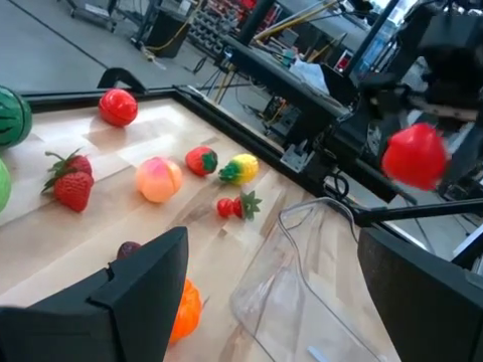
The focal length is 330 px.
To line up with the gripper, the red fruit seen at column 73, row 185 must be moved to the right in this image.
With respect to the orange toy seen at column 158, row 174, the red fruit seen at column 73, row 185 is positioned to the left in the frame.
Which way the red fruit seen at column 73, row 185 moves to reach the red toy strawberry seen at column 200, row 159, left or right in the image: right.
